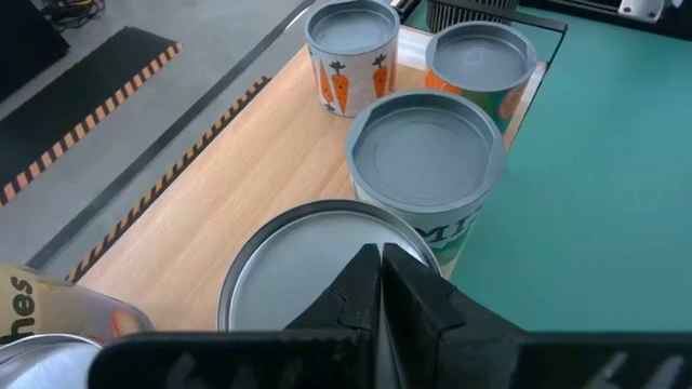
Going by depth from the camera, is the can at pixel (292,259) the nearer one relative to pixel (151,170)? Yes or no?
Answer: yes
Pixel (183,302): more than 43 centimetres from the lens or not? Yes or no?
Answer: no
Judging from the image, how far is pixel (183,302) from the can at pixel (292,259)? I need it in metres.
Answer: 0.122 metres
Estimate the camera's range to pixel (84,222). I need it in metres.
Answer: 1.398 metres
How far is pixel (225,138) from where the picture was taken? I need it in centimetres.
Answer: 26.6 centimetres
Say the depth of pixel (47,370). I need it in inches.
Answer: 3.9 inches
